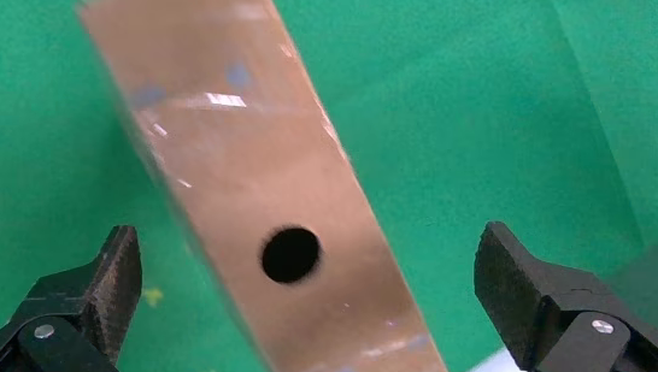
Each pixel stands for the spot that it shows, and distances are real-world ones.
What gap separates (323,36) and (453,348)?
0.962ft

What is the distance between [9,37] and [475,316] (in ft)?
1.400

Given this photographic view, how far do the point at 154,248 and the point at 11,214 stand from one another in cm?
9.6

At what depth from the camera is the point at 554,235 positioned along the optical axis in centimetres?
50.1

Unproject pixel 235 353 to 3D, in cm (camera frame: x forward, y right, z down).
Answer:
(39.4, -7.2, 13.0)

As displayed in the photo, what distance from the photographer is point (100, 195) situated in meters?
0.344

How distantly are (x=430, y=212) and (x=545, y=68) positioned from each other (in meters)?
0.164

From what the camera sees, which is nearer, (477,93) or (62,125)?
(62,125)

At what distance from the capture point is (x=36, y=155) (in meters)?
0.326

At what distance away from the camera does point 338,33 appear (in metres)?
0.407

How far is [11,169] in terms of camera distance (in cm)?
32.0

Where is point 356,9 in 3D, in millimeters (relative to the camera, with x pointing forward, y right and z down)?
(412, 19, -135)

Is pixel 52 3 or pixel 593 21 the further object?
pixel 593 21

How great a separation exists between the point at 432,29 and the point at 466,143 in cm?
9.8

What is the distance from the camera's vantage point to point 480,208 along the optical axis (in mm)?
469

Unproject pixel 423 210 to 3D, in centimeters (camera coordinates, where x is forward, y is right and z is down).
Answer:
(44.8, 7.8, 2.1)

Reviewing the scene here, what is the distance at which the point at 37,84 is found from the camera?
323 mm

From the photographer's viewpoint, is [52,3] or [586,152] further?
[586,152]

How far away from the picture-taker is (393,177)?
435 millimetres

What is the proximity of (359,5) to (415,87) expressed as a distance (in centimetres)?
7.8

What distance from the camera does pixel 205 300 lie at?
38.1cm
